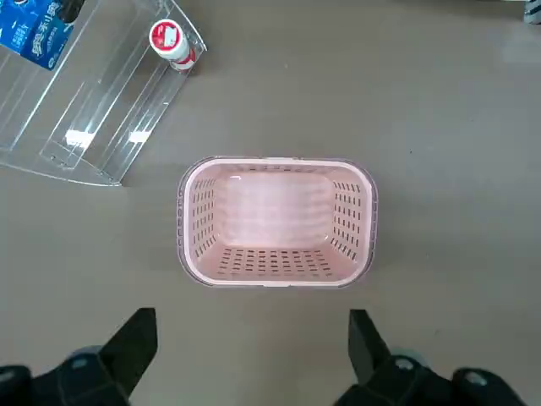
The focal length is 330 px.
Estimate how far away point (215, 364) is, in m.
0.70
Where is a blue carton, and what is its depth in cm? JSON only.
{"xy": [36, 32], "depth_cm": 38.3}
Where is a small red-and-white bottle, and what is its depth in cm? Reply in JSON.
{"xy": [173, 43], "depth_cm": 51.1}
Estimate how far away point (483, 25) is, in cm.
63.9
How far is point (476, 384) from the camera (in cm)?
8.7
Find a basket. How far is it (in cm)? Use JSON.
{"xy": [275, 222], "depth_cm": 66.7}
